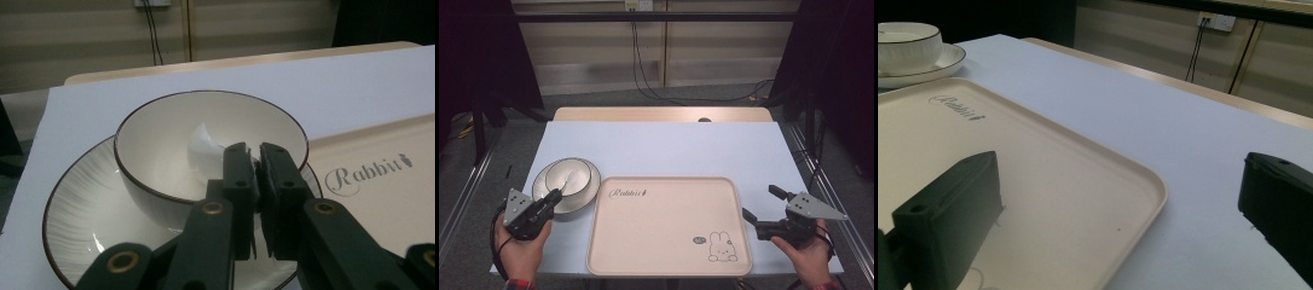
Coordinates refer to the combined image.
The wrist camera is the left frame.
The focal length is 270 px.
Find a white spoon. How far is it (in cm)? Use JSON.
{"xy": [205, 150], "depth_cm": 20.0}
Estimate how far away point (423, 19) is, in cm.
117.9
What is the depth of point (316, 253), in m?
0.06
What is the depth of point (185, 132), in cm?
20.3
